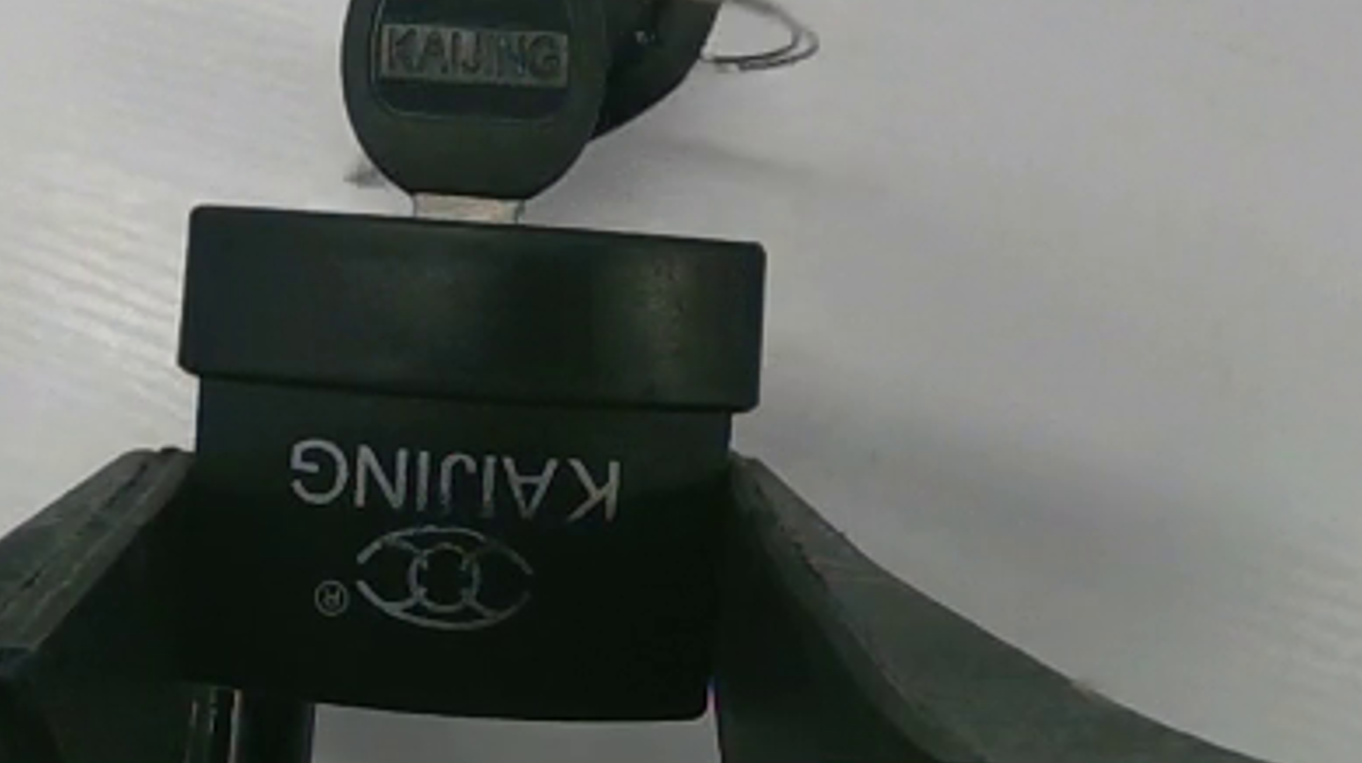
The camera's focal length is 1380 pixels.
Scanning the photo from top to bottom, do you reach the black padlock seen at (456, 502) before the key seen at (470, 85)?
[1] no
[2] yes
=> 1
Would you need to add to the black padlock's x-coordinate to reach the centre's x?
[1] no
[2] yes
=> 2
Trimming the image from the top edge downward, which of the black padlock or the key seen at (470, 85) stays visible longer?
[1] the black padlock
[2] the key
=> 1
